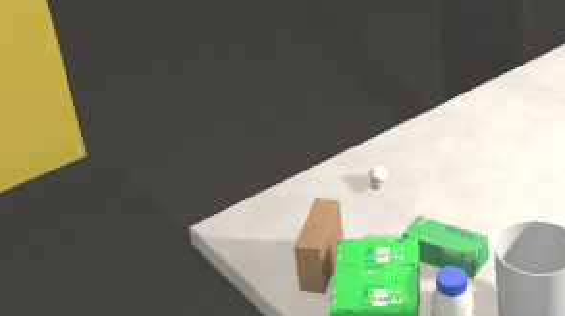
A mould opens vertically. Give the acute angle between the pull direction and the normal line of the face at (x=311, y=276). Around 90°.
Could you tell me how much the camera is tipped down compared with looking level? Around 33°.
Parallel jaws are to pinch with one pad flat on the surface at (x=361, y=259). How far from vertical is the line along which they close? Around 0°.
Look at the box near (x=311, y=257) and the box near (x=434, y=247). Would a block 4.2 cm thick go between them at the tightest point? Yes.
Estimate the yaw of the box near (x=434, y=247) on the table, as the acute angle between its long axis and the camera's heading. Around 50°.
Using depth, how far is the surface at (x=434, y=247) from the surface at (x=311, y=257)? Around 14.3 cm.
